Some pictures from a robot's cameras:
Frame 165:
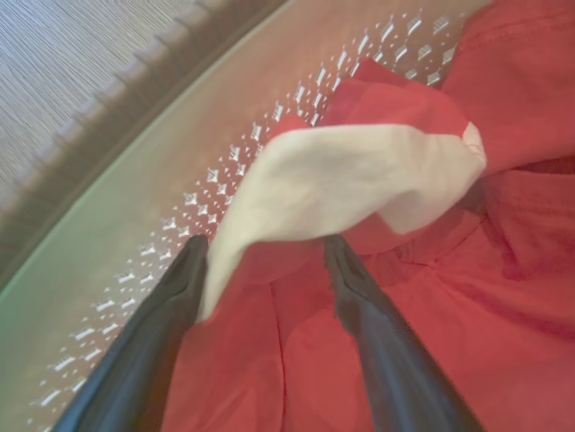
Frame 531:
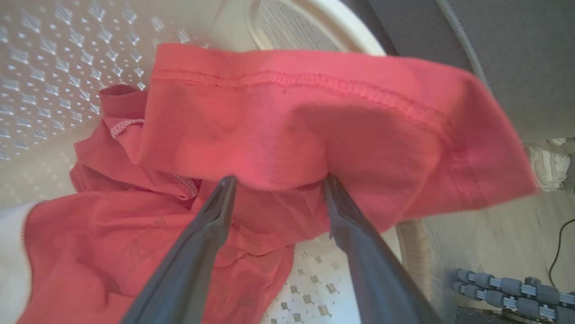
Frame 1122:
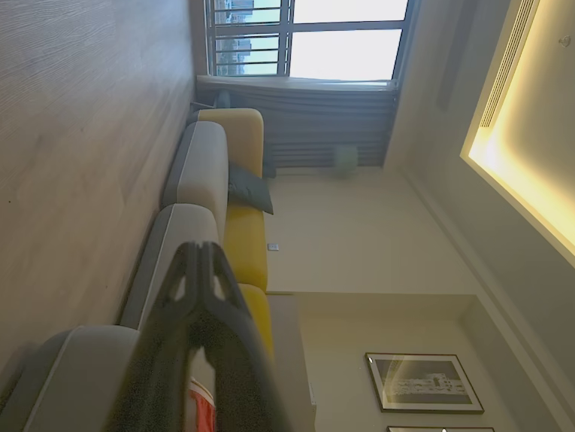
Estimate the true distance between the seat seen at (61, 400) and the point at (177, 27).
roughly 275.7 cm
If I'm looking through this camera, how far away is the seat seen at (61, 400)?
roughly 60.8 cm
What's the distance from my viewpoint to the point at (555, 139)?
roughly 318.0 cm
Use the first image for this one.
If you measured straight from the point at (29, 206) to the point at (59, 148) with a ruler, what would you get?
roughly 5.4 cm
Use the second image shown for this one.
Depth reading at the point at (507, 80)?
roughly 23.1 cm
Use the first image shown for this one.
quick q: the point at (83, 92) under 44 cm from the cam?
yes
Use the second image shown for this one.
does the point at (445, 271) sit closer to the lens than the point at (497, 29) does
no
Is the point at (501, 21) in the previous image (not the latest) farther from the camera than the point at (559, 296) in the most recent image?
no
